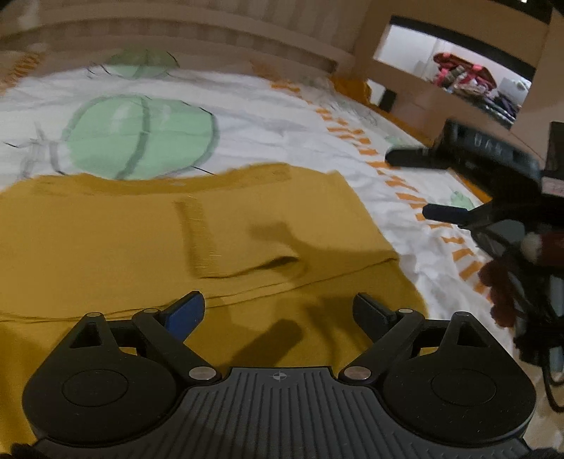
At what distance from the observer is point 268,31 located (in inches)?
32.18

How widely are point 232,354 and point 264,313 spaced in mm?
36

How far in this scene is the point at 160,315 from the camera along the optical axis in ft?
0.32

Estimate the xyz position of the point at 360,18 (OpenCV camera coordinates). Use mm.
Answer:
(391, -1047, 887)

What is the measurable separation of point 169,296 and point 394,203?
32.3 centimetres

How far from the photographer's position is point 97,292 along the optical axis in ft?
0.44

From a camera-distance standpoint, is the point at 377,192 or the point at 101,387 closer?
the point at 101,387

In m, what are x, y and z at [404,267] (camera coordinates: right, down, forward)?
(0.131, 0.032, 0.250)

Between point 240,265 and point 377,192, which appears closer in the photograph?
point 240,265

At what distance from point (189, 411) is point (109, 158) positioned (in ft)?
0.96

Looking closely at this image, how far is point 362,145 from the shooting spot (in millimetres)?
490

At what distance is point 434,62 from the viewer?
1171 mm

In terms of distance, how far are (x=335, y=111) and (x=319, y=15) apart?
673 millimetres

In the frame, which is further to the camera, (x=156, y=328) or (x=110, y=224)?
(x=110, y=224)

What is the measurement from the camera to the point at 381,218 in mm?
311

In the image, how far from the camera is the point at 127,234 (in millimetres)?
175

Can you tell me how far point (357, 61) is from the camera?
39.48 inches

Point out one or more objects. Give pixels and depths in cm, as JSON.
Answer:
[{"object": "bedsheet", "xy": [264, 117], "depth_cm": 44.2}, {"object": "ribbed strip", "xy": [196, 232], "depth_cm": 19.8}, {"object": "yellow garment", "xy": [148, 240], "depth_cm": 17.9}]
